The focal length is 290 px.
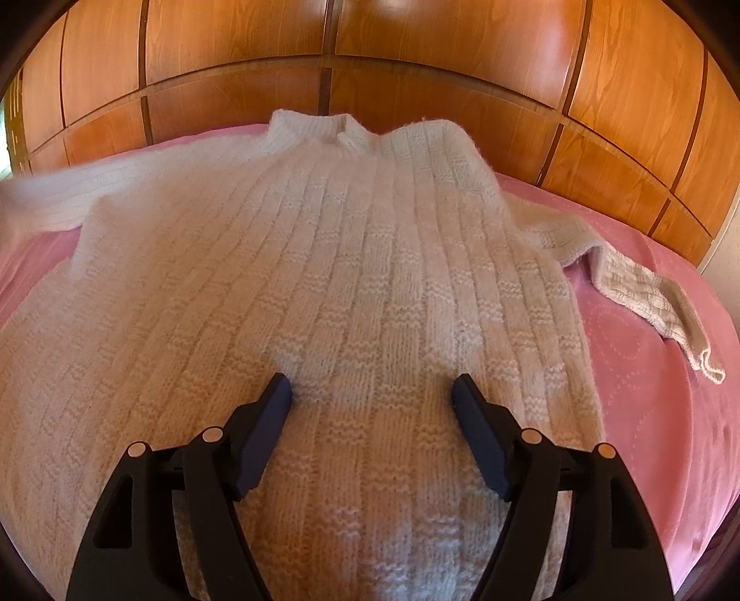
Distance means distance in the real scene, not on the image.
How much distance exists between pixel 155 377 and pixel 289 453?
7.7 cm

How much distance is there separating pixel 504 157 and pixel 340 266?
1.340 ft

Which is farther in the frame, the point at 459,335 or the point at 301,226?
the point at 301,226

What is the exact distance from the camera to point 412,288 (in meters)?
0.154

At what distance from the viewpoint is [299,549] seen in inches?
2.84

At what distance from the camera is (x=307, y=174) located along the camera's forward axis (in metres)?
0.235

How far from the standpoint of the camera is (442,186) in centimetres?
24.3

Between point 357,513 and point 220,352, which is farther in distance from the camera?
point 220,352

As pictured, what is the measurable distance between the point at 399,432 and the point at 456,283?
9.4cm

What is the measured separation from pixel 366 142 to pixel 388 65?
174 mm

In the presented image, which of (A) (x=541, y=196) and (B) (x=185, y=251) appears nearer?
(B) (x=185, y=251)

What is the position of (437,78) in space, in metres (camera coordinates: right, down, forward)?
(0.105, -0.345, 0.311)

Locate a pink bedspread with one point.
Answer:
(648,393)

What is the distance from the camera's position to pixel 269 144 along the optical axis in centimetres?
27.8

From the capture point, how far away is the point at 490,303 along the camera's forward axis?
15.5cm

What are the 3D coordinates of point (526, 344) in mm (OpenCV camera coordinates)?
(87, 18, 137)

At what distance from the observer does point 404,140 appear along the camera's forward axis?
0.893ft

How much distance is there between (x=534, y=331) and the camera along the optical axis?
0.142 meters

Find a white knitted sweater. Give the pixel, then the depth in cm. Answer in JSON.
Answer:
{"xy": [347, 231], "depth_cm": 18.4}
